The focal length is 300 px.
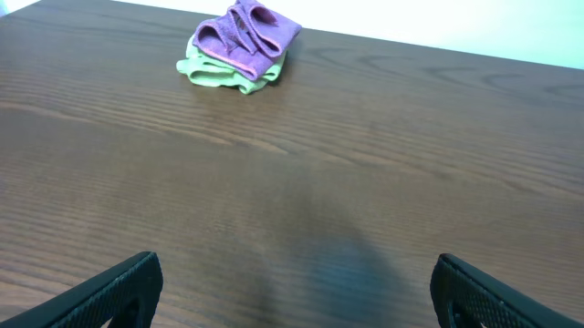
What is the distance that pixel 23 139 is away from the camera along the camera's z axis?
0.986 feet

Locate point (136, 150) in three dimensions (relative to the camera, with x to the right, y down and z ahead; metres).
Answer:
(-0.162, -0.014, 0.304)

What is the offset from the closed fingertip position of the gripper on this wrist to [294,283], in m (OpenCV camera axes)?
(0.001, 0.057, 0.129)

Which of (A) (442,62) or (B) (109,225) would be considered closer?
(B) (109,225)

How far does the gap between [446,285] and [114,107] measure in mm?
380

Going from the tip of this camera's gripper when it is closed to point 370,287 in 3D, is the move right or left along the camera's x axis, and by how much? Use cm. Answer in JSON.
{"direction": "right", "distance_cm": 6.0}

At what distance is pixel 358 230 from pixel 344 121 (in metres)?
0.155

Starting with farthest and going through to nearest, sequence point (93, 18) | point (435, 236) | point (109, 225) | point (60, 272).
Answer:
point (93, 18) → point (435, 236) → point (109, 225) → point (60, 272)

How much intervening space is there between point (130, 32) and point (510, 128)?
59.3 centimetres

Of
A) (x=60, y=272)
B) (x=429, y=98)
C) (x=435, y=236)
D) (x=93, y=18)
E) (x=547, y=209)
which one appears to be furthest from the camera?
(x=93, y=18)

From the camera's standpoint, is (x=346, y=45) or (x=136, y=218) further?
(x=346, y=45)

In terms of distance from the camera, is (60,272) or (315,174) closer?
(60,272)

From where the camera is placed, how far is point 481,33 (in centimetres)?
54.9

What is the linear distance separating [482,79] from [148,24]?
1.884 feet

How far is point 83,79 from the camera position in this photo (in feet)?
1.255

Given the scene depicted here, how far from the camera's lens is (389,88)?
1.426ft

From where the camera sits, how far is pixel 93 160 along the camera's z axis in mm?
290

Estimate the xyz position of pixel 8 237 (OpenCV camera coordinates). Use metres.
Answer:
(-0.222, 0.057, 0.229)

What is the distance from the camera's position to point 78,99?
0.352 m

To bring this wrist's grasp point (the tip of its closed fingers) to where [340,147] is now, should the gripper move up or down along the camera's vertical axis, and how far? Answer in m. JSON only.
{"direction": "up", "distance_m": 0.053}

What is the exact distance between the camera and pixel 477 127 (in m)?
0.388

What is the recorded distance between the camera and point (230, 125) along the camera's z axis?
0.346m

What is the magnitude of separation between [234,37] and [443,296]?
35.2cm

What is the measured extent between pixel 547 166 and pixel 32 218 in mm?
527

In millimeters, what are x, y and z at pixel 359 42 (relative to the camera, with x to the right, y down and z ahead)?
(121, -223, 538)

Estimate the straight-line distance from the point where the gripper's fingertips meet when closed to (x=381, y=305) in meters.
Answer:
0.157

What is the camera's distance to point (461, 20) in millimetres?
540
